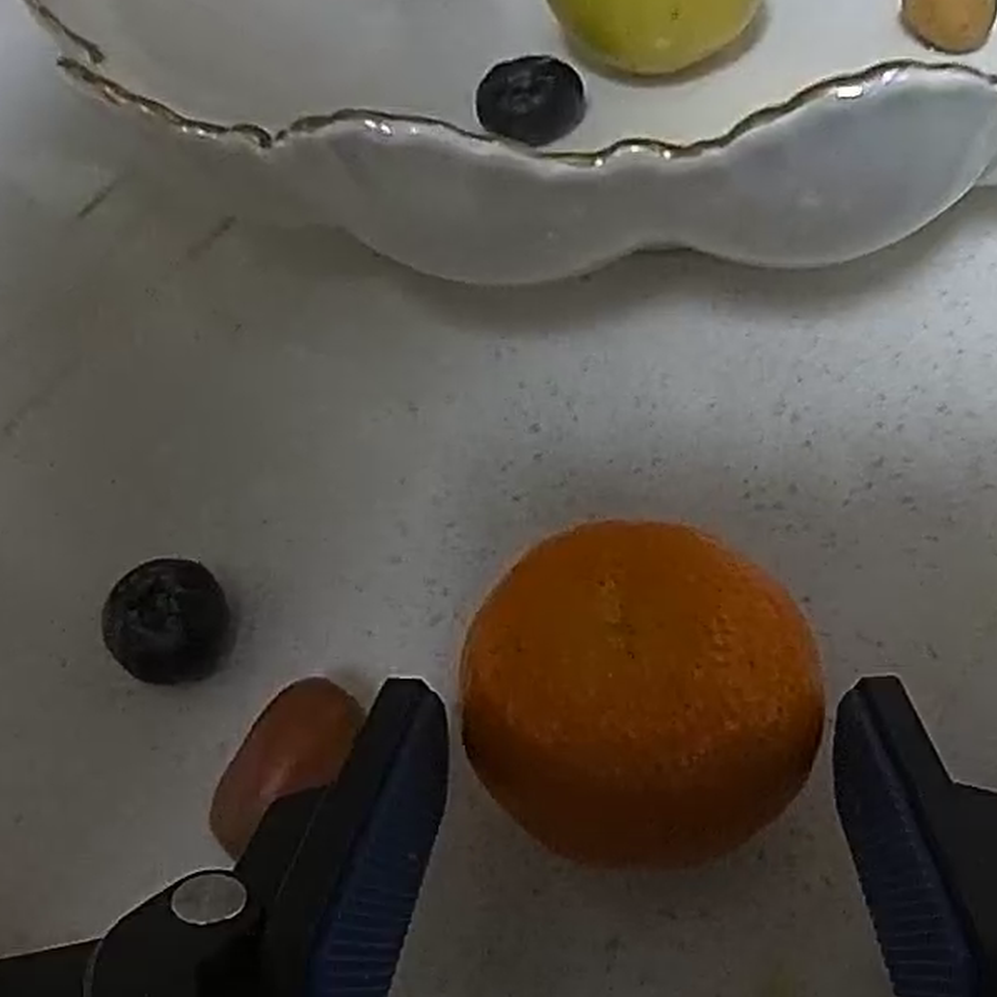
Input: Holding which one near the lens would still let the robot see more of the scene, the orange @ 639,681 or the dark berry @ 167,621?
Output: the dark berry
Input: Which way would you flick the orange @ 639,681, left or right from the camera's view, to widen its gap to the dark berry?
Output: right
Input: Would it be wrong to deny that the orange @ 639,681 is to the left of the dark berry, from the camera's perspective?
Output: no
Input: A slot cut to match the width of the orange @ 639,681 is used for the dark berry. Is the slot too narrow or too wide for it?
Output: too wide
